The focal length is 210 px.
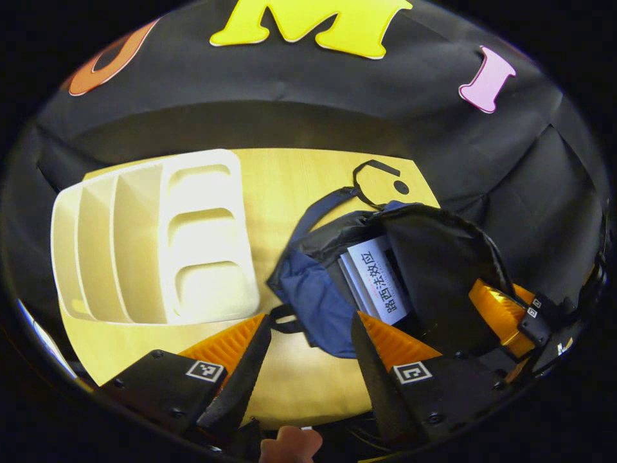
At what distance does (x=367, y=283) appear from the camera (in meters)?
0.337

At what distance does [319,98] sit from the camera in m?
0.357

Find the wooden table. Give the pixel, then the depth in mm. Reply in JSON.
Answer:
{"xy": [288, 193], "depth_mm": 454}

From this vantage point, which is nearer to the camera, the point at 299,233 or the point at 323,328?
the point at 323,328

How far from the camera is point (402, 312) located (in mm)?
322

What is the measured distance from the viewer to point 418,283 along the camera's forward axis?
26.1cm

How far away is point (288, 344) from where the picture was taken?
0.299 meters

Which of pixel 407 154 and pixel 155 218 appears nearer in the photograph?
pixel 155 218

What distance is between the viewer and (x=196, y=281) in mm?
200

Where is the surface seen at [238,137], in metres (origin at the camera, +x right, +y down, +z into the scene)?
(-0.178, -0.271, 0.445)

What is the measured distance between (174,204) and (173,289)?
11.4cm

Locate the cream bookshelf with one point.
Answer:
[160, 238]

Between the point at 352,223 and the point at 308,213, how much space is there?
0.096m

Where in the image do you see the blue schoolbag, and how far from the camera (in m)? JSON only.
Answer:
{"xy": [314, 299], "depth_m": 0.333}

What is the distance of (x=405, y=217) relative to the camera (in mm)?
272

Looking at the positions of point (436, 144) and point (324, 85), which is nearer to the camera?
point (324, 85)

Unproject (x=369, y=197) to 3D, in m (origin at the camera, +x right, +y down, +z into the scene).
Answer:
(0.153, -0.096, 0.485)

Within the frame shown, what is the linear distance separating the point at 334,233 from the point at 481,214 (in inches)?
22.27

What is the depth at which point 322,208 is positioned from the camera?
1.366 ft

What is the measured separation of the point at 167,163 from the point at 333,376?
46.9 cm
